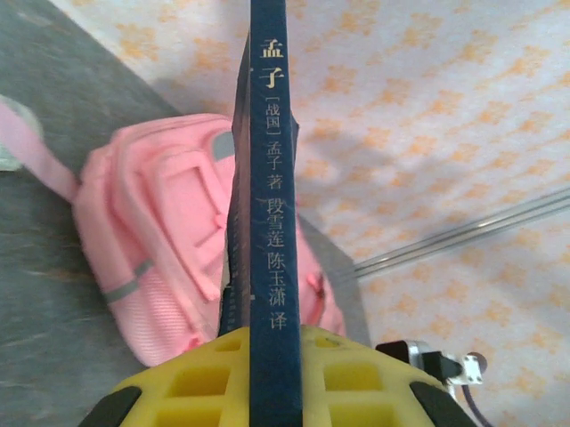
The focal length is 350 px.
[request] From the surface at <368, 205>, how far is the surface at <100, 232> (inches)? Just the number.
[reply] 23.7
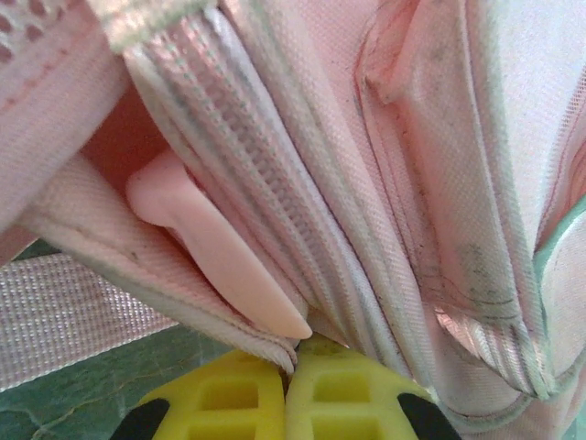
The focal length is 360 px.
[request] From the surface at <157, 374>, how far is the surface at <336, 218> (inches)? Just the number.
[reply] 2.7
